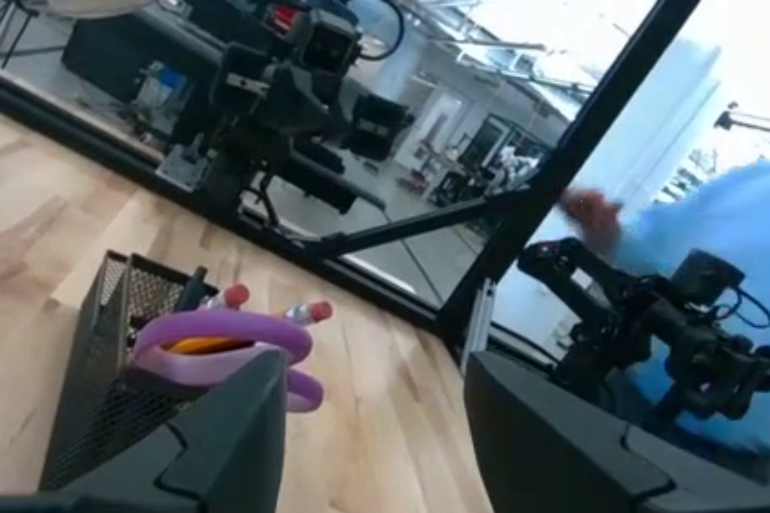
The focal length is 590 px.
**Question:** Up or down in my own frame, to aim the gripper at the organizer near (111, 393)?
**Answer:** down

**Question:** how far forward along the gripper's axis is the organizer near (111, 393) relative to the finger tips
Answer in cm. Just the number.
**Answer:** 11

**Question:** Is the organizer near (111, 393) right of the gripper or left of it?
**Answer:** left

